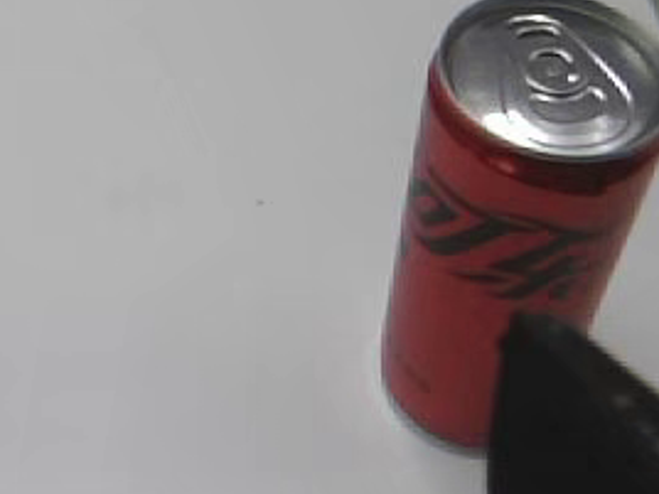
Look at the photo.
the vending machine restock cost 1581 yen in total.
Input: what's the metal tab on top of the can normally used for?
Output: pulling the can open
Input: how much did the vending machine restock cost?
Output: it cost 1581 yen.
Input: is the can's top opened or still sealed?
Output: it looks like it's still sealed.
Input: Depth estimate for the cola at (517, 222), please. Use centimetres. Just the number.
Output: 28.8
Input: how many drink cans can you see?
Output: just one
